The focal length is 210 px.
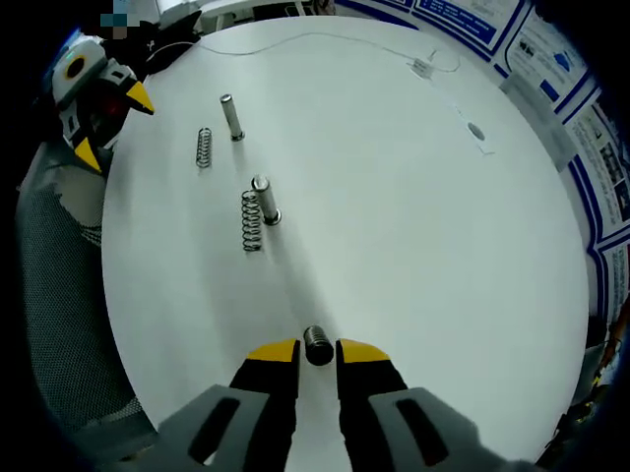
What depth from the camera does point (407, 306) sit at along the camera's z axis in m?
0.166

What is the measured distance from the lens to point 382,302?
165 millimetres

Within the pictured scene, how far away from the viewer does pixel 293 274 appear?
16.6 centimetres

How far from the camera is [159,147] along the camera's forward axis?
0.629 ft

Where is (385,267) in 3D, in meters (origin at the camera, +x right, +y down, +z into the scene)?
(0.058, 0.022, 0.173)

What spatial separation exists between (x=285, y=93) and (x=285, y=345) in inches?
11.23

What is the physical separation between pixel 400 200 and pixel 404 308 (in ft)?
0.340

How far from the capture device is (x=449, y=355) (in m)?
0.155

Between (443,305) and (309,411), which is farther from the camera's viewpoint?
(443,305)

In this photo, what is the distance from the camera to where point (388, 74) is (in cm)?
26.6

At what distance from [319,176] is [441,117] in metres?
0.244

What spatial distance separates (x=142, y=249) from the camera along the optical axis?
0.158m

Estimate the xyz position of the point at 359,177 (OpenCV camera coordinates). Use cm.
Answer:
(4.0, -6.4, 19.5)

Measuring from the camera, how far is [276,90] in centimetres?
22.6

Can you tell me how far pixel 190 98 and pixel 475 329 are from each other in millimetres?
494

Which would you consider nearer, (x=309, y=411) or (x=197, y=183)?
(x=309, y=411)

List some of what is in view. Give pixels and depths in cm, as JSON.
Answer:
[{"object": "upright spring", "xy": [317, 346], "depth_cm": 11.3}]
